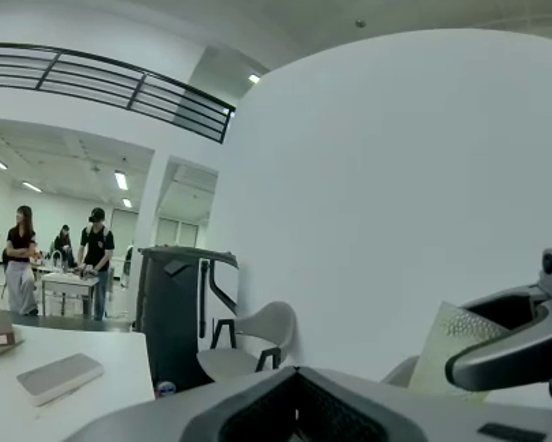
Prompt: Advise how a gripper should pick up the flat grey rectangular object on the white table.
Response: Grip it gently across its narrower sides.

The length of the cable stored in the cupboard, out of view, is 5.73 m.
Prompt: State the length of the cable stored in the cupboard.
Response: The cable in the cupboard is 5.73 m long.

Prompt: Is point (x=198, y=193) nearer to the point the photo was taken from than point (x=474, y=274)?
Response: nope

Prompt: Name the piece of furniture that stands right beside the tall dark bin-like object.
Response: A grey chair with dark armrests.

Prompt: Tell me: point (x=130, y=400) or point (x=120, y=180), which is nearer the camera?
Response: point (x=130, y=400)

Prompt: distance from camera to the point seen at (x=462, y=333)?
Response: about 12.1 cm

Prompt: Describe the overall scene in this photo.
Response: A wide-angle view shows a bright indoor space with a large white wall and a black-railed balcony above. A white table is in the foreground, with a chair and a tall dark bin-like object beyond it. In the background, people stand around tables under ceiling lights.

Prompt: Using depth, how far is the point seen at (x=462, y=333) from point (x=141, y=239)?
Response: about 300.8 cm

